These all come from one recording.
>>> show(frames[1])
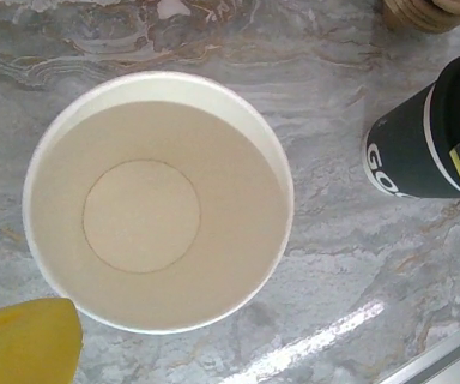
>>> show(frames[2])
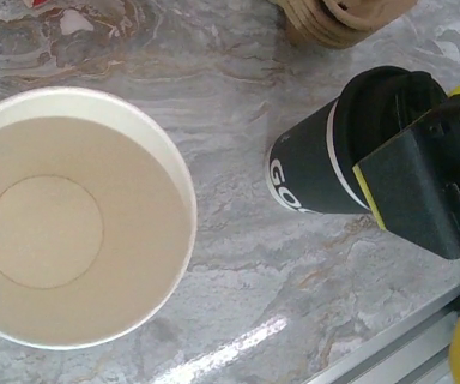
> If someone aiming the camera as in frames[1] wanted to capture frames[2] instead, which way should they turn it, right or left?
Right
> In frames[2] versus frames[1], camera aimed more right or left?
Right
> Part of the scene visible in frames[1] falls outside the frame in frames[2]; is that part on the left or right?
Left
